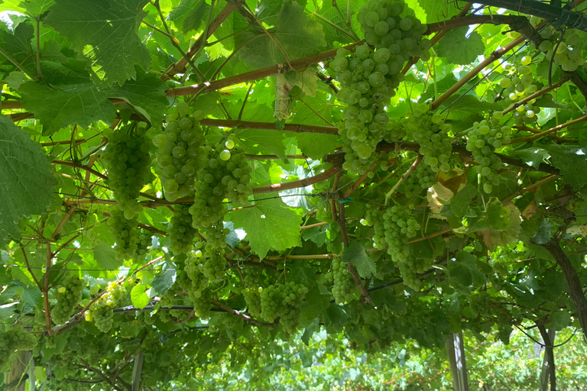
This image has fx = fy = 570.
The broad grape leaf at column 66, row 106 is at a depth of 85.9 cm.
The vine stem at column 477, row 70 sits 98.0 cm from the camera.
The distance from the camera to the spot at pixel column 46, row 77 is 85.3 cm.
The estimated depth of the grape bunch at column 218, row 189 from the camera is 87.2 cm.
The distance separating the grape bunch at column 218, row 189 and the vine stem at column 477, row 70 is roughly 49.3 cm.
